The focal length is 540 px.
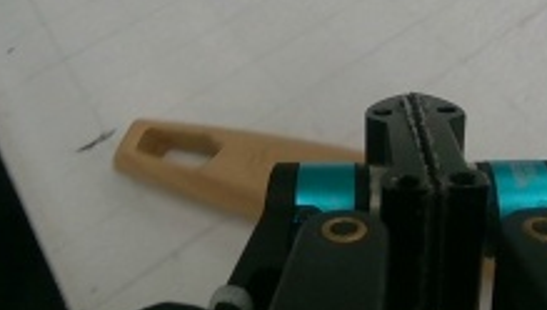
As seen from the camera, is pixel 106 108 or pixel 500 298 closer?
pixel 500 298

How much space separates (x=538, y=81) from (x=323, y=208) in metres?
0.095

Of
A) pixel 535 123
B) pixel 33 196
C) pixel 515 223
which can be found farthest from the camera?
pixel 33 196

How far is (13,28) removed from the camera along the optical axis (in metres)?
0.192

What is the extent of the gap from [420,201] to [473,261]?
1.2cm

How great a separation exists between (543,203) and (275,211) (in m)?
0.039

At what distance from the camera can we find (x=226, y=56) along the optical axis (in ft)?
0.553

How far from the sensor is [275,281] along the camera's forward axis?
0.075m

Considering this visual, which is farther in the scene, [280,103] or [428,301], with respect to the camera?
[280,103]

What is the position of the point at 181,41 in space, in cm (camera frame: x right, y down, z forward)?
(-2.9, -3.6, 17.5)

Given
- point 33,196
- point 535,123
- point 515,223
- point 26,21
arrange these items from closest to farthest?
point 515,223, point 535,123, point 33,196, point 26,21

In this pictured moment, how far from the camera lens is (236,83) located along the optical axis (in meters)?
0.162

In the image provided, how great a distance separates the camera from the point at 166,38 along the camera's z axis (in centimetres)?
17.7

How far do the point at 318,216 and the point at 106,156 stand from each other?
9.9 centimetres

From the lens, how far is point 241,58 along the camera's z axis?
167 millimetres

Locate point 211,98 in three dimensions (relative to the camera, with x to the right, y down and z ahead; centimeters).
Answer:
(-1.8, -1.6, 16.1)

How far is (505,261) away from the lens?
66 mm

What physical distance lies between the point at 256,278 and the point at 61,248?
0.089 metres

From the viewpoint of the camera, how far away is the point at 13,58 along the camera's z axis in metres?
0.185

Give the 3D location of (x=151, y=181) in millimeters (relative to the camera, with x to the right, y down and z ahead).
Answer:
(-32, 7, 150)

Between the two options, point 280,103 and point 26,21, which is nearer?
point 280,103

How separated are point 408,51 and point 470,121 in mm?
30

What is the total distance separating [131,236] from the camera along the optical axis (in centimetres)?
14.4
